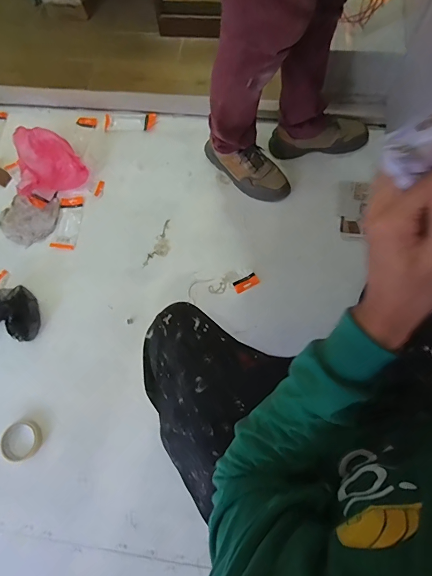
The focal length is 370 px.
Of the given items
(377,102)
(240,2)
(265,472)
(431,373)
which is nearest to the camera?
(265,472)

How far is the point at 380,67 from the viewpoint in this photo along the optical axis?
983mm

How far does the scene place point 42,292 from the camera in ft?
3.309

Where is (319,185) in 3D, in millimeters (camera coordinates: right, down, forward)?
(305, -302, 1082)

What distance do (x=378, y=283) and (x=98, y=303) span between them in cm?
83.6

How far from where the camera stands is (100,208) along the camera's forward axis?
3.565 feet

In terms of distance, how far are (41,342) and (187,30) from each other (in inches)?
65.80

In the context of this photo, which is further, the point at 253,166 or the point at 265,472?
the point at 253,166

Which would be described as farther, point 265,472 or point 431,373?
point 431,373

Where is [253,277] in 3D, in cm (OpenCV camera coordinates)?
(10.1, -3.0, 99.5)

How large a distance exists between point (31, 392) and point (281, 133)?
0.963m

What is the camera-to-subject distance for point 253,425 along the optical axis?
1.236ft

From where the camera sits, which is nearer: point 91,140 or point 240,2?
point 240,2

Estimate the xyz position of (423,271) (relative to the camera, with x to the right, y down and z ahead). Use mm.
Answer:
(151, -12, 266)

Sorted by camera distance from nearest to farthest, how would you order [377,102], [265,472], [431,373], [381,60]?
[265,472] < [431,373] < [381,60] < [377,102]

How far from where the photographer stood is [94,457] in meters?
0.863

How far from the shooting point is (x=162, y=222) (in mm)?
1064

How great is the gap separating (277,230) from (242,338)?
0.325m

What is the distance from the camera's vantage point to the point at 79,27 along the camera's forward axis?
189.1 centimetres

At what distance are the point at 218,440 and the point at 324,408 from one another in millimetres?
264

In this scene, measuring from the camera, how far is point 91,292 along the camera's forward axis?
39.70 inches

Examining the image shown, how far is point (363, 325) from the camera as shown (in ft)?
1.021

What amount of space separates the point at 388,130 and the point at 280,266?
557mm
